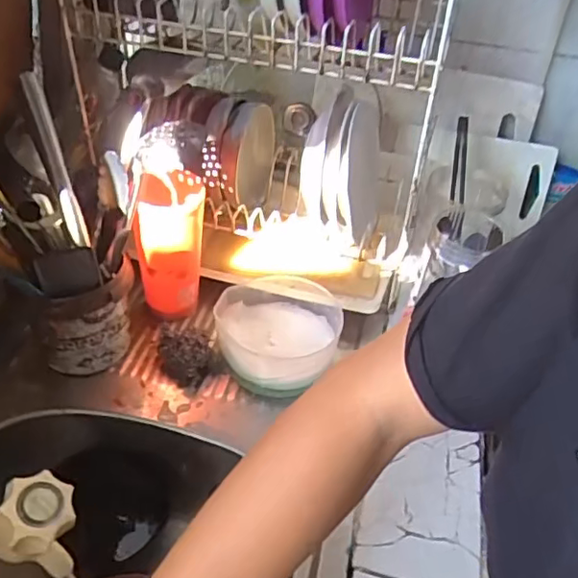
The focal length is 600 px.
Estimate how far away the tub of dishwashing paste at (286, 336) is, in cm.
74.3
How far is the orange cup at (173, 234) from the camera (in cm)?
73.6
